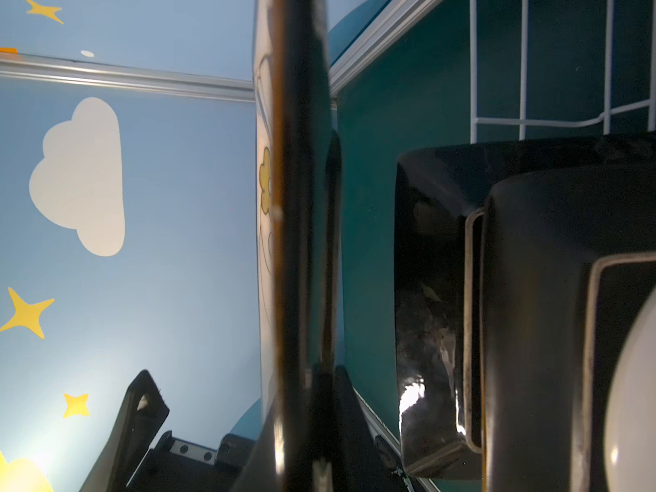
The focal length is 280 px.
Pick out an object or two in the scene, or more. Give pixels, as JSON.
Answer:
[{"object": "white wire dish rack", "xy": [525, 85]}]

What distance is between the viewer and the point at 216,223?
65.5cm

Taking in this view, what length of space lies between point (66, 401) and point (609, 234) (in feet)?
2.825

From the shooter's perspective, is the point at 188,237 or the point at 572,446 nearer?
the point at 572,446

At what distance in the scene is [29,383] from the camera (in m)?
0.528

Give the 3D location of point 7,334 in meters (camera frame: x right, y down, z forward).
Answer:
(-0.635, 0.165, 0.503)

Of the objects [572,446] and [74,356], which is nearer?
[572,446]

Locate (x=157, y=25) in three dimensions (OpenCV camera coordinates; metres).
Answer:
(-0.277, -0.332, 0.405)

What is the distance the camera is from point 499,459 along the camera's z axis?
0.484ft

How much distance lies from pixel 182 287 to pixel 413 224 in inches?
24.46

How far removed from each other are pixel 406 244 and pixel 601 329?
0.089m

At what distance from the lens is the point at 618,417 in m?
0.123

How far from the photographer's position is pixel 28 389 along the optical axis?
0.528m

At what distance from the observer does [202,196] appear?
0.634 meters

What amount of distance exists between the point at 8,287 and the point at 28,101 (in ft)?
1.124

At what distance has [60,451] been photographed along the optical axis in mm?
565

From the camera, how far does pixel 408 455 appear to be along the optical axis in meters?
0.203

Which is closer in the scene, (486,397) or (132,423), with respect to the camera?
(486,397)
